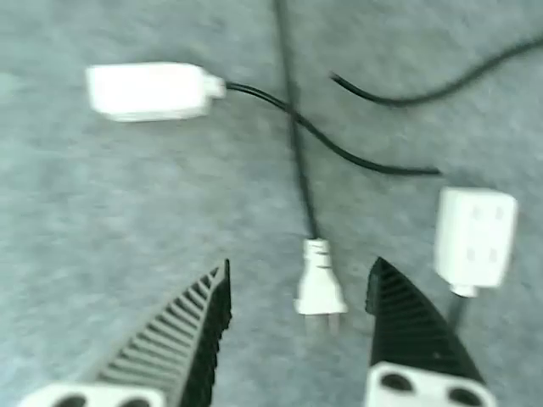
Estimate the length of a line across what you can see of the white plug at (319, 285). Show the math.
Physical span ≈ 4.1 cm
Edges: (318, 238), (321, 314)
Apparent span = √((321 − 318)² + (314 − 238)²) = 76 px
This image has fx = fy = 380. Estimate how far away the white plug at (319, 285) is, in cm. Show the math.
Distance = focal length × physical span / apparent span = 380 × 4.1 / 76 = 20.5 cm
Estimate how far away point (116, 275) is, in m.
0.210
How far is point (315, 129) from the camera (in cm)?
20.7
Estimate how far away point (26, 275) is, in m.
0.208
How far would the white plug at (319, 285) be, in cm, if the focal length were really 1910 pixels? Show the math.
Distance = focal length × physical span / apparent span = 1910 × 4.1 / 76 = 103.0 cm
